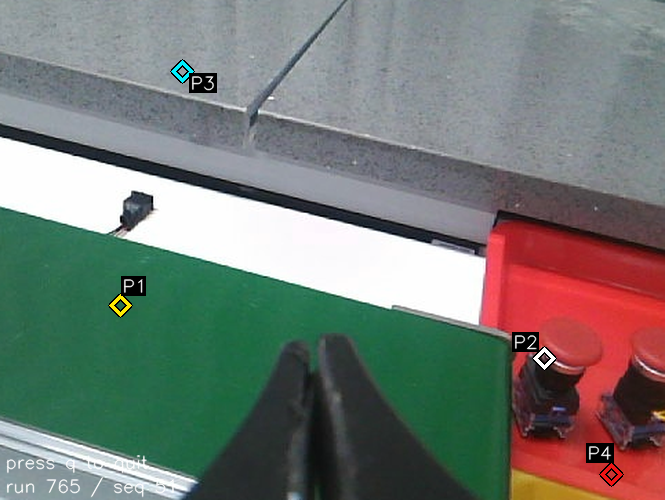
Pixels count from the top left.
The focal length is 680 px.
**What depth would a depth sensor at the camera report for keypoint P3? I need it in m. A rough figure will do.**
0.61

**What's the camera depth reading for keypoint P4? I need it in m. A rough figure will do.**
0.44

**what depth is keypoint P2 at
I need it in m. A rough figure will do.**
0.43

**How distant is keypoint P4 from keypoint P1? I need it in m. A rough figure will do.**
0.32

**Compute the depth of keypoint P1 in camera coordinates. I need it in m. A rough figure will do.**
0.41

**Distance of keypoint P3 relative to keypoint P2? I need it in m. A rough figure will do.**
0.40

